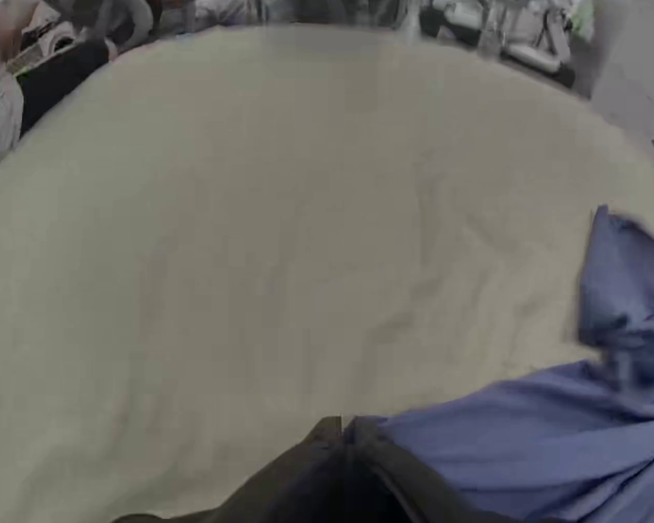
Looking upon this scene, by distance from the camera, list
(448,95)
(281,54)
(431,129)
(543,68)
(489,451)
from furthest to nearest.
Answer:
1. (543,68)
2. (281,54)
3. (448,95)
4. (431,129)
5. (489,451)

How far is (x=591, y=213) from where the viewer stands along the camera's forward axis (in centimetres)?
25.5

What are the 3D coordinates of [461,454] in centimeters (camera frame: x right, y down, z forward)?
(7.6, 10.8, 13.1)

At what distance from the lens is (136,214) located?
0.759ft

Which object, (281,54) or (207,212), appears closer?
(207,212)

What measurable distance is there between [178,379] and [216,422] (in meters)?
0.036

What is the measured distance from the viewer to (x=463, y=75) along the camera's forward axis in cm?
46.1

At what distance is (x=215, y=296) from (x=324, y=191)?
0.396 feet

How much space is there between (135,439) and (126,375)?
42mm

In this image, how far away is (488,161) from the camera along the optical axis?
11.20 inches

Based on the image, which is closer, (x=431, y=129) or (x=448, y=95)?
(x=431, y=129)

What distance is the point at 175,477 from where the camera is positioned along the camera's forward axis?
4.85 inches

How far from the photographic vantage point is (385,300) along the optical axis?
0.185 metres

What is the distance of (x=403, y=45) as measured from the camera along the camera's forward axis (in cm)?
55.7

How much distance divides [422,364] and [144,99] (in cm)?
54.9

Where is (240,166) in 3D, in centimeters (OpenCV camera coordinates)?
(-8.1, -8.9, 26.2)

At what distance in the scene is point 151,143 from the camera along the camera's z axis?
30.0cm

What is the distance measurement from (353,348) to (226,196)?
16.3 centimetres

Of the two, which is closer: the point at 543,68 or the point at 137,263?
the point at 137,263

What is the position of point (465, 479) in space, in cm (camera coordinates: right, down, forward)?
(7.7, 12.0, 12.1)

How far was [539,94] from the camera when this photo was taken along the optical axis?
0.488 meters

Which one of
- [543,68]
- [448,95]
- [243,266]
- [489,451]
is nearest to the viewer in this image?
[489,451]

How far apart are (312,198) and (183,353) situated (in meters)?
0.150
